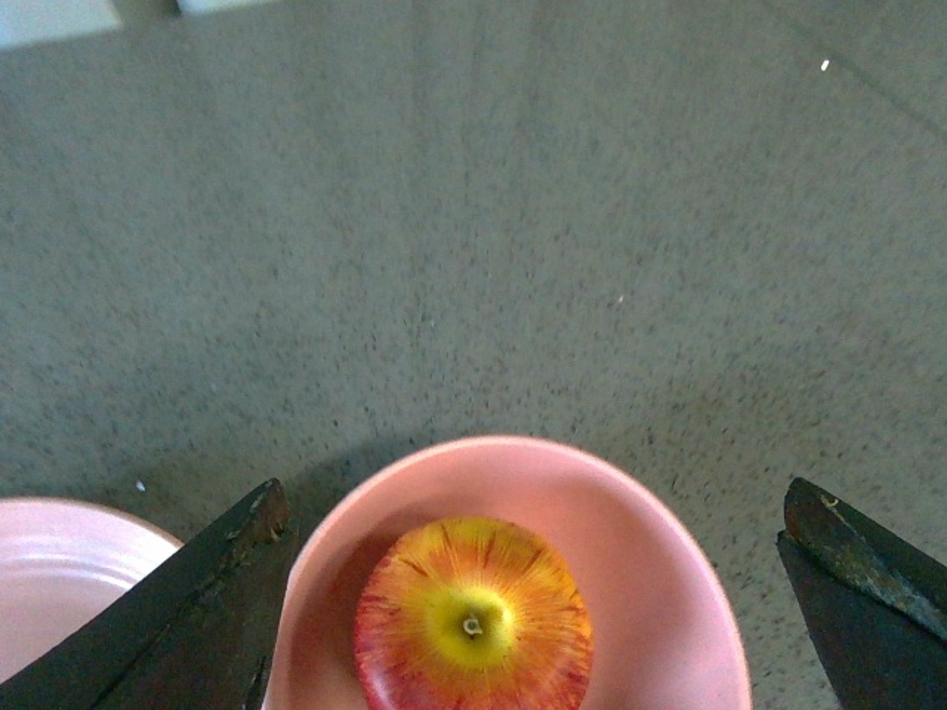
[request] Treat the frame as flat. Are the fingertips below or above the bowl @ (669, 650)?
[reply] above
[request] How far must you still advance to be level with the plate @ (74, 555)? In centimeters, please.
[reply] about 6.6 cm
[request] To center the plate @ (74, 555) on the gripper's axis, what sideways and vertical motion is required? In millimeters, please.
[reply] left: 147 mm / down: 90 mm
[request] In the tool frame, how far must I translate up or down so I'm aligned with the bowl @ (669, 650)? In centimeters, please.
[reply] down: 9.6 cm
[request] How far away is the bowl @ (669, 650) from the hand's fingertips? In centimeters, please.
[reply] about 11.4 cm
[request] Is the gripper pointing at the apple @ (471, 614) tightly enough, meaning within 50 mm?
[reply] no
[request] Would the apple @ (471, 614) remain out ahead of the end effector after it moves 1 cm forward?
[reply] yes
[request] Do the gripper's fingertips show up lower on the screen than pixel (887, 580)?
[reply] no
